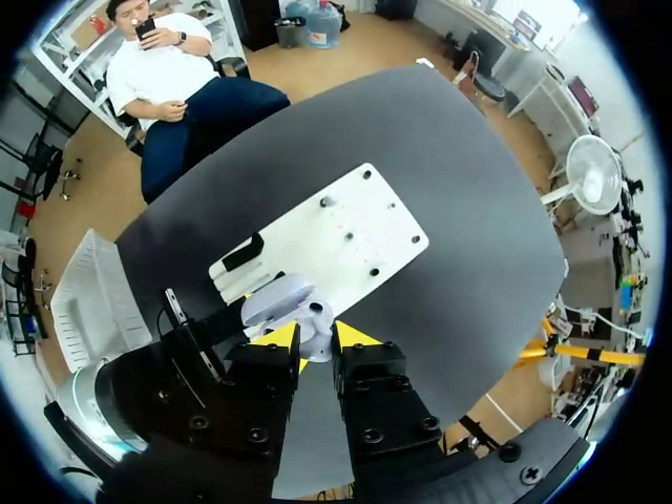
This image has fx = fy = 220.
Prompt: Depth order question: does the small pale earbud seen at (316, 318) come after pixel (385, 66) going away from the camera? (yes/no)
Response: no

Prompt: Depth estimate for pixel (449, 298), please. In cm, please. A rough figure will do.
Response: About 30 cm from the camera.

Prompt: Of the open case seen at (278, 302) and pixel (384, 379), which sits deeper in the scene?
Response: The open case seen at (278, 302) lies farther out.

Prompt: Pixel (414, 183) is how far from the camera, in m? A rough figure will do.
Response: Its depth is about 0.33 m.

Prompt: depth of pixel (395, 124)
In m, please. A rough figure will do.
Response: Its depth is about 0.35 m.

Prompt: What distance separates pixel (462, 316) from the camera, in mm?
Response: I'd say 299 mm.

